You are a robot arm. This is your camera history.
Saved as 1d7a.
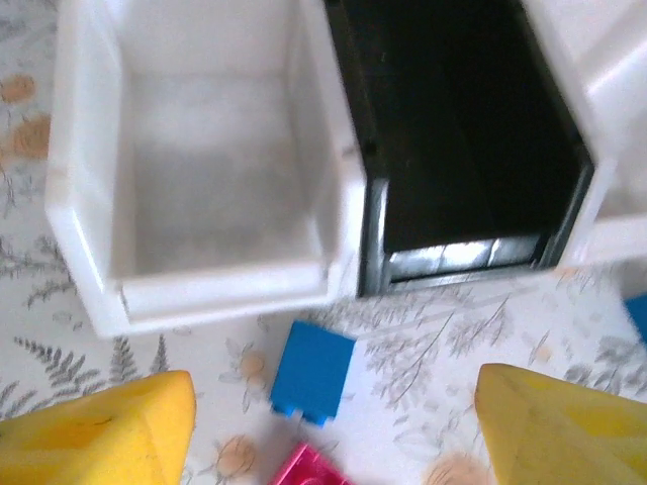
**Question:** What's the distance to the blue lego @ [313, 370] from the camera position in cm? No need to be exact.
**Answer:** 20 cm.

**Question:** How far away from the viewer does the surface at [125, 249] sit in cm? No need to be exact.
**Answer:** 20 cm.

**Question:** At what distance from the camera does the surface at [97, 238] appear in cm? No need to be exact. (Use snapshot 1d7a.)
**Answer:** 16 cm.

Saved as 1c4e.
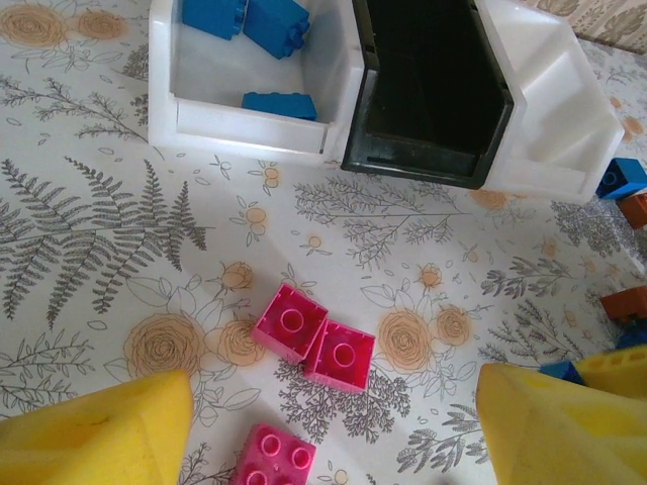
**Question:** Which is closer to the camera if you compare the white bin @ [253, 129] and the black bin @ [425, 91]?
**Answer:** The white bin.

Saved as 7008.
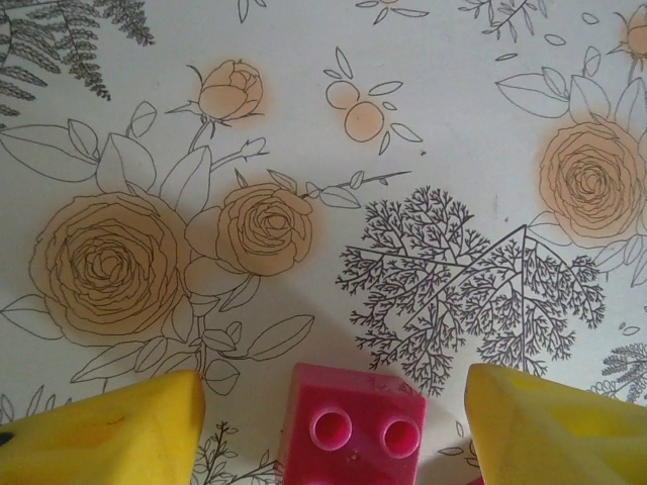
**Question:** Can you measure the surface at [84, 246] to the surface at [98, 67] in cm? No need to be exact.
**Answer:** 5 cm.

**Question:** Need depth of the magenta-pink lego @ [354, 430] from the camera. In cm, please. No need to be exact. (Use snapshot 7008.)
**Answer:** 9 cm.

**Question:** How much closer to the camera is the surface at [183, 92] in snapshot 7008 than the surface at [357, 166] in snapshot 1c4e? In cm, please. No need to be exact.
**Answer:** 16 cm.

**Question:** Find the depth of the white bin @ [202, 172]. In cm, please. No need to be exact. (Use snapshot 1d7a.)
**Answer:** 24 cm.

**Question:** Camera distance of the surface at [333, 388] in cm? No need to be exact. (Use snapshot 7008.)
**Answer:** 9 cm.

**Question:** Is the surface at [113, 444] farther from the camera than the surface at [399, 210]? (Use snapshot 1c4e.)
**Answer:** No.

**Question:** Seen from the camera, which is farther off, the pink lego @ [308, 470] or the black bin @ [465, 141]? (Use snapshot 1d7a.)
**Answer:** The black bin.

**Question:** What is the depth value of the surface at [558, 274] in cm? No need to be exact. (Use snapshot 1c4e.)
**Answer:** 34 cm.

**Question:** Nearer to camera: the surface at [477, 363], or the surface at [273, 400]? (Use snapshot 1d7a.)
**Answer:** The surface at [273, 400].

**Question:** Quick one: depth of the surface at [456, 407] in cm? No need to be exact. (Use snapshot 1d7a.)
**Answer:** 22 cm.

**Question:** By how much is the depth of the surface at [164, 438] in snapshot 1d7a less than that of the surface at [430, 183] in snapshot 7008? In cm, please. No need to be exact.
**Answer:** 4 cm.

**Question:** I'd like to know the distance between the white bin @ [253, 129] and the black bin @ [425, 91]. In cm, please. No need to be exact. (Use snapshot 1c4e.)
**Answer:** 20 cm.

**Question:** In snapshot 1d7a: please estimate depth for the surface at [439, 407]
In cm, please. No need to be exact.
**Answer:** 22 cm.

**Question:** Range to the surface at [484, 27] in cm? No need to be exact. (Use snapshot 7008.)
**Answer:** 12 cm.

